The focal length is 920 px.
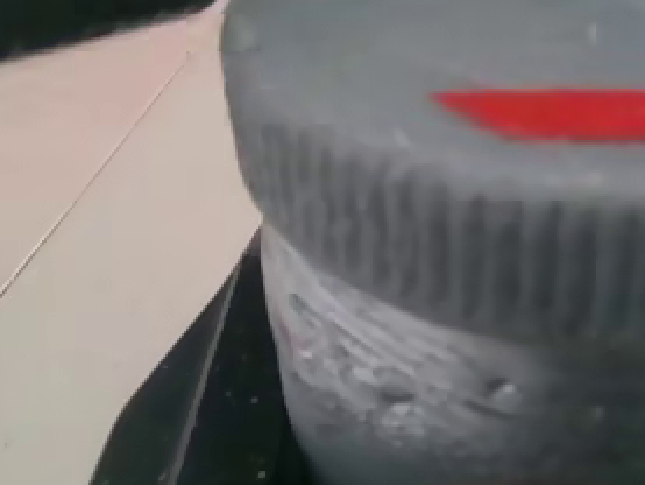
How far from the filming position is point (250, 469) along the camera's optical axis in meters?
0.062

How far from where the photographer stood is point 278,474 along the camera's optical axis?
6.3cm

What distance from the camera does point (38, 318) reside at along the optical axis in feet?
1.271

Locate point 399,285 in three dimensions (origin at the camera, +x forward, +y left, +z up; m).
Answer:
(0.054, -0.005, -0.002)

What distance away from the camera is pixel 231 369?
0.231 ft

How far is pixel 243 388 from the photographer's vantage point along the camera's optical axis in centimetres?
6.9

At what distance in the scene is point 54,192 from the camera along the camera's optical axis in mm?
468

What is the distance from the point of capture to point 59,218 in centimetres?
44.9

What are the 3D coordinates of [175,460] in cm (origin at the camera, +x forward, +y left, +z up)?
(6.4, 1.0, -1.4)

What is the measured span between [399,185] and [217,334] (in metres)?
0.028

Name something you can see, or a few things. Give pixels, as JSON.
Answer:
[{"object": "lid", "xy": [611, 129]}]

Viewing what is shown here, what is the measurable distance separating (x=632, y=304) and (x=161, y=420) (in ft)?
0.114

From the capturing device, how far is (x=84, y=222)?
1.450ft
